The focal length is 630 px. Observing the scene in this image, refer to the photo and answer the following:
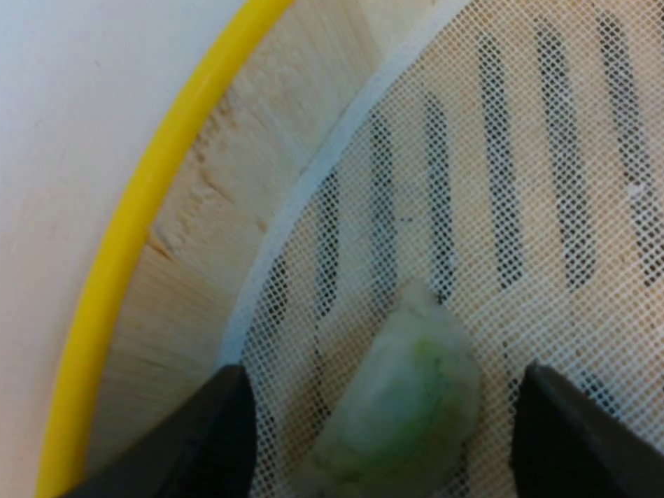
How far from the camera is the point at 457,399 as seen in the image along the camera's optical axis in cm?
12.4

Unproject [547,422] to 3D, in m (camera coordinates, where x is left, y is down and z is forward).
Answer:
(-0.034, 0.028, 0.099)

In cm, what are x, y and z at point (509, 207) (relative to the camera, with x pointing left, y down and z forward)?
(-3.9, -0.9, 13.8)

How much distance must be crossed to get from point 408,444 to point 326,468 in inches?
0.69

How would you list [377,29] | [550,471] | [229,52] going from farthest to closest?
[377,29]
[229,52]
[550,471]

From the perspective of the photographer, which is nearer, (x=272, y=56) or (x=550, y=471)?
(x=550, y=471)

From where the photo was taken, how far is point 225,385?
0.352 feet

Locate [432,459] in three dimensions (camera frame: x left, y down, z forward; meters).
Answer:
(-0.020, 0.041, 0.123)

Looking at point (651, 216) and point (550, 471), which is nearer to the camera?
point (550, 471)

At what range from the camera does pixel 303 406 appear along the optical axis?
0.137 m

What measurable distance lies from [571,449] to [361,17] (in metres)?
0.101

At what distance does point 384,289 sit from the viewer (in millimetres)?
141

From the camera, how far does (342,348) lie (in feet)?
0.456

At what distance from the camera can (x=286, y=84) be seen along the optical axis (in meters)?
0.138

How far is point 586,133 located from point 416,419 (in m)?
0.072

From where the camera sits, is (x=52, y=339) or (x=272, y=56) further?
(x=52, y=339)

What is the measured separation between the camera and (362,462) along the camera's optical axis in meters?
0.125

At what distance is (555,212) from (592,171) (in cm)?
1.2

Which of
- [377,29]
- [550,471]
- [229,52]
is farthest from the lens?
[377,29]

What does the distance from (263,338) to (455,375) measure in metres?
0.045

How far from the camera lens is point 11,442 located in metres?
0.153

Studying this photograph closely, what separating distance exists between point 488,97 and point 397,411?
7.6 cm

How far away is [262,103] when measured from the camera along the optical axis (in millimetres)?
135
